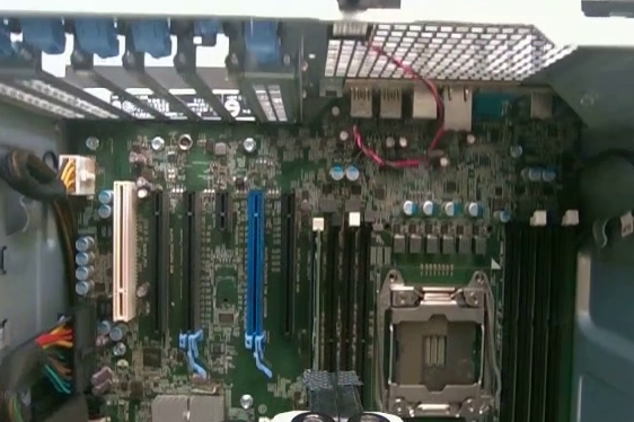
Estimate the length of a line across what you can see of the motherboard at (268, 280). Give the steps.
Actual size ≈ 28.0 cm
Edges: (78, 297), (504, 260)
Apparent size = √((504 - 78)² + (297 - 260)²) = 428 px
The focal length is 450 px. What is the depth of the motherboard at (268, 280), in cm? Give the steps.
Depth = focal length · actual size / apparent size = 450 · 28.0 / 428 = 29.4 cm
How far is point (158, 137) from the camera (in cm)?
28.7
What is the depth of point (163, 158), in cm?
28.7
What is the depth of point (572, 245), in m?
0.290
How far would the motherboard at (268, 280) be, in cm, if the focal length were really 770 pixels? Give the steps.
Depth = focal length · actual size / apparent size = 770 · 28.0 / 428 = 50.4 cm
